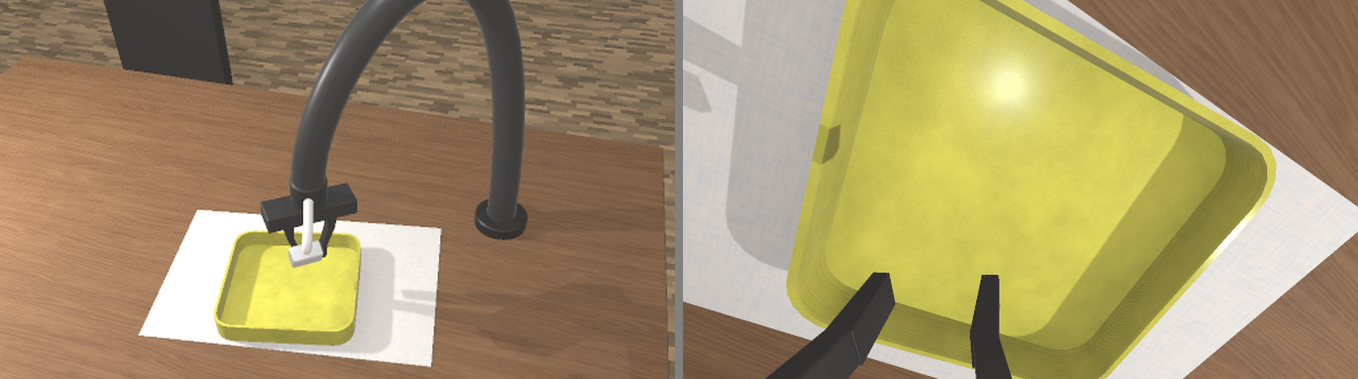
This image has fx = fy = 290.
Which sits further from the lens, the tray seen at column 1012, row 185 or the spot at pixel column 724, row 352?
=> spot at pixel column 724, row 352
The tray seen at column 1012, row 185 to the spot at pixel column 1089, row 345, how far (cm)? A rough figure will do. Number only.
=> 15
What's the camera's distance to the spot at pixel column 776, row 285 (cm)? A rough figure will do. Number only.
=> 20
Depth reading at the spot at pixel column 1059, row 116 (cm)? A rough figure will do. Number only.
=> 16
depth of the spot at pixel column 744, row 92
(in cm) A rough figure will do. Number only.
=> 15
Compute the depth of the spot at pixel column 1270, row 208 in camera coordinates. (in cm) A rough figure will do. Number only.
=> 19
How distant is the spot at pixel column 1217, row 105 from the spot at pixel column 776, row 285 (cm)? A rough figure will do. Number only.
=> 31
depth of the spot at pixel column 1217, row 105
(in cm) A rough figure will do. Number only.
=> 17
